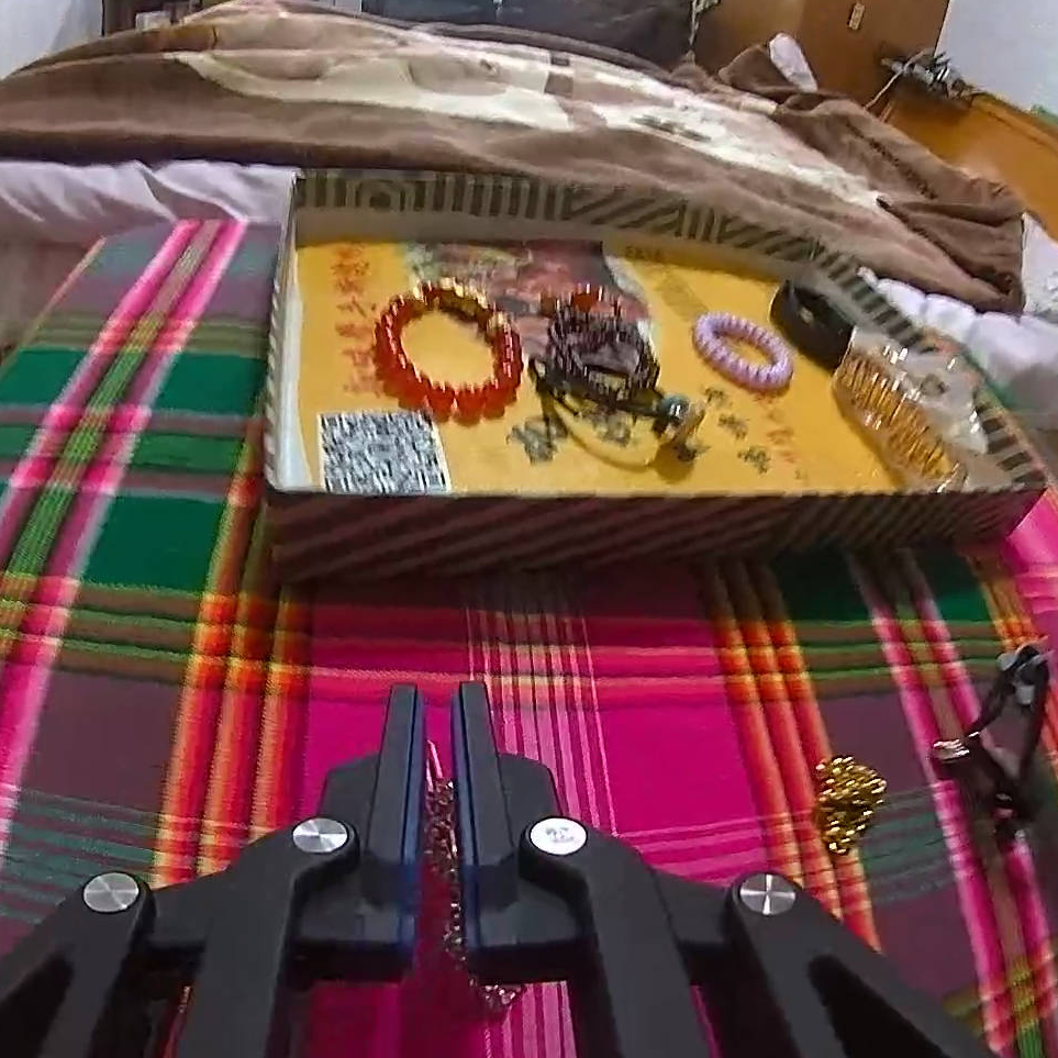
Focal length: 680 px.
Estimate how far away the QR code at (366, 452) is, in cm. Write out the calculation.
Physical size ≈ 3.9 cm
Opposite edges: (320, 452), (443, 452)
Size in the image = 443 − 320 = 123 px
Distance = focal length × physical size ÷ size in the image = 680 × 3.9 ÷ 123 = 21.6 cm
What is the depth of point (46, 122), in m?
0.469
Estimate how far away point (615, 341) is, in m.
0.269
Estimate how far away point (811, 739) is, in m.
0.162
